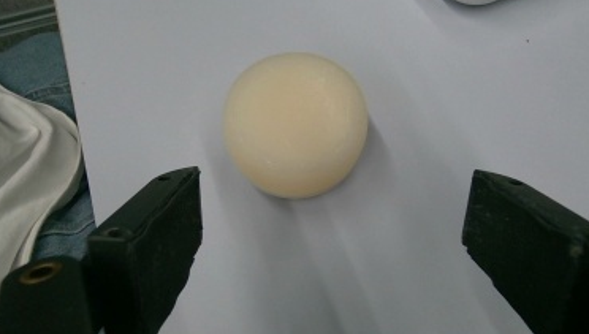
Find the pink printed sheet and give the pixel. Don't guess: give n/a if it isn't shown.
n/a
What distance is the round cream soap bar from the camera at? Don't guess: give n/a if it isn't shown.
0.141 m.
